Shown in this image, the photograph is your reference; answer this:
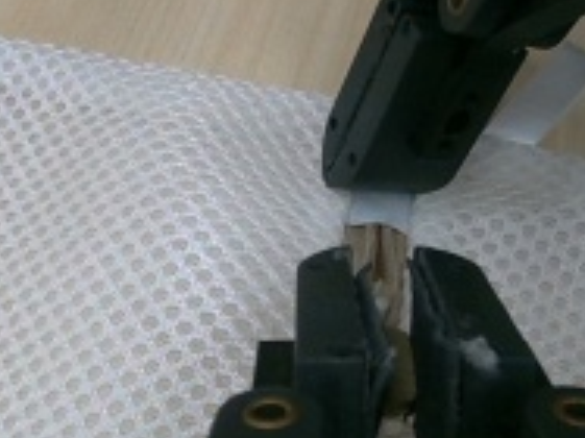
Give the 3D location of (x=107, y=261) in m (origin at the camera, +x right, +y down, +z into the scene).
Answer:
(-0.036, 0.009, 0.137)

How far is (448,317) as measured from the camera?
0.08 meters

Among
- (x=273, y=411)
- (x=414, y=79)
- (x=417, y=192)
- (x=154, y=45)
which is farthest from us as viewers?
(x=154, y=45)

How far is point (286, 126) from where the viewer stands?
0.492 ft

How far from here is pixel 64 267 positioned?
0.14 meters

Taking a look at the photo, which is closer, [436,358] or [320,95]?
[436,358]

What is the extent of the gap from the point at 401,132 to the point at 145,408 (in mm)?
68

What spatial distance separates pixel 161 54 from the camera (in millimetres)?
169

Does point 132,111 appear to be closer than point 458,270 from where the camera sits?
No

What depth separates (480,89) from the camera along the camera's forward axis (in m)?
0.12

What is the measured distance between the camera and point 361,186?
13.7 centimetres

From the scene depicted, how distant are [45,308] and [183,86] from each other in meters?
0.06

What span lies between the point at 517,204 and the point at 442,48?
40 mm

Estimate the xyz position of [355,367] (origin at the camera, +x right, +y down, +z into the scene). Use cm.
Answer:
(0.7, 1.6, 7.1)

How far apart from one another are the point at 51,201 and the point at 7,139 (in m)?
0.02

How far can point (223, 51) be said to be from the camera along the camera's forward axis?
171mm

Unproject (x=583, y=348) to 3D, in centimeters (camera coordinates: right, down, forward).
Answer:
(5.5, 2.4, 12.3)

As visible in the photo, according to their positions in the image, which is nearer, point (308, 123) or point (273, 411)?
point (273, 411)

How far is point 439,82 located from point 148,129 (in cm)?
6.6

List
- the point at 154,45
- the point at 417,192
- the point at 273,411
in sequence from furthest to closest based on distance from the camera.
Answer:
the point at 154,45 > the point at 417,192 > the point at 273,411

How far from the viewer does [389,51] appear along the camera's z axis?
11.8 cm

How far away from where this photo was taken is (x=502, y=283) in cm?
13.0
